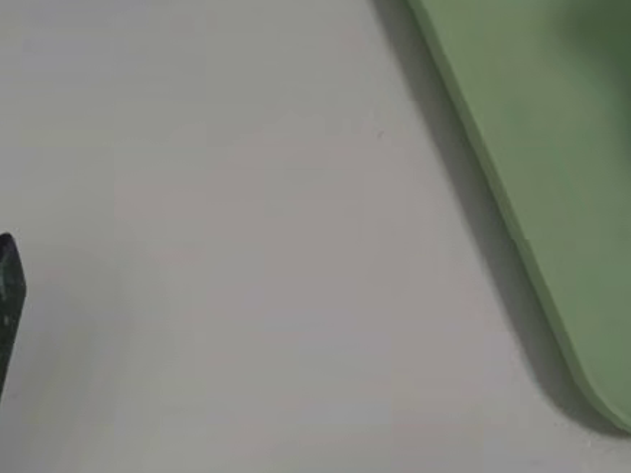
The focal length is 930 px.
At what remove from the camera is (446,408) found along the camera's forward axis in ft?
0.86

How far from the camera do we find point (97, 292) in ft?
0.82

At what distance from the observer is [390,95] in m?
0.28

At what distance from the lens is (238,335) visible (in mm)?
256

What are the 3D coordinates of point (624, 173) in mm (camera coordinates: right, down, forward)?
(94, -19, 287)

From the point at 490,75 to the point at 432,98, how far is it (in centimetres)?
1.9

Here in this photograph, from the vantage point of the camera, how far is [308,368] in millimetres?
258

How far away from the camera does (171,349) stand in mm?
251

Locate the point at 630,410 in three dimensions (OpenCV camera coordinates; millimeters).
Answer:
(92, 51, 270)

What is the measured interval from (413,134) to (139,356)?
103mm

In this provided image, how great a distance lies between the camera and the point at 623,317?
0.906 ft

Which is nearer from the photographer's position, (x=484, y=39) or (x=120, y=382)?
(x=120, y=382)

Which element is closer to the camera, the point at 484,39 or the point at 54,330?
the point at 54,330

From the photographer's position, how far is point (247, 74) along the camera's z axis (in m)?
0.27

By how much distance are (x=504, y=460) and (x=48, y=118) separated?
0.16 meters

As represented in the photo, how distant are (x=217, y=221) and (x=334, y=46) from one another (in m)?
0.06

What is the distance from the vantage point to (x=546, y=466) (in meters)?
0.27

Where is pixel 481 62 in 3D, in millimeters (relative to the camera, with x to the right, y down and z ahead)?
(50, -52, 285)

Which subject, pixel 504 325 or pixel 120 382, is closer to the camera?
pixel 120 382

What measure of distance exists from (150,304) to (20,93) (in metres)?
0.07

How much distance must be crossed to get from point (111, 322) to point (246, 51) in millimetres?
87
